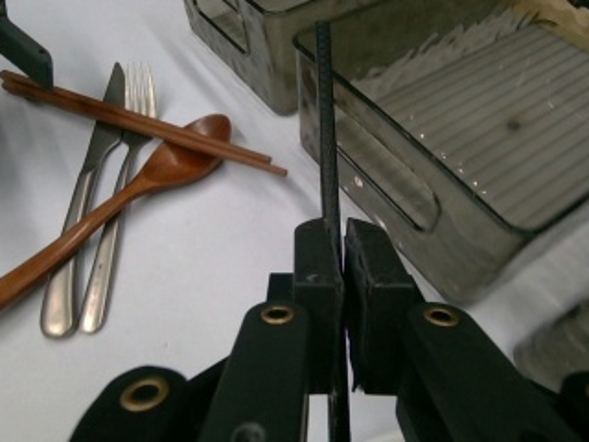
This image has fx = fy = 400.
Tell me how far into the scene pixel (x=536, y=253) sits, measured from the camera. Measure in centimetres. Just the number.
19.1
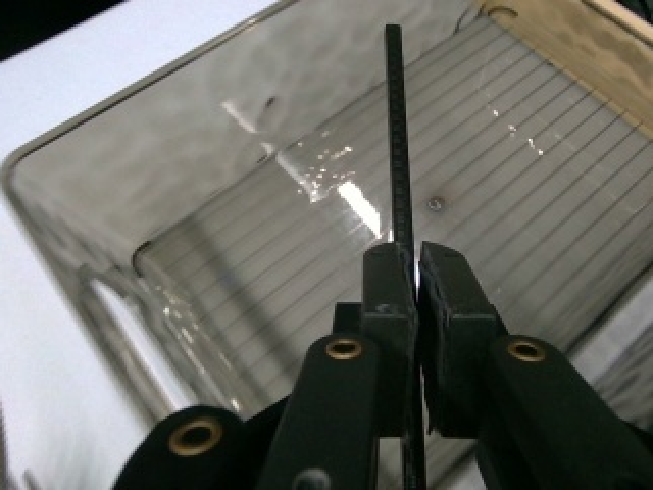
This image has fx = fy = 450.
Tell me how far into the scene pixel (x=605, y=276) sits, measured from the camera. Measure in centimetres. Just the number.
18.5
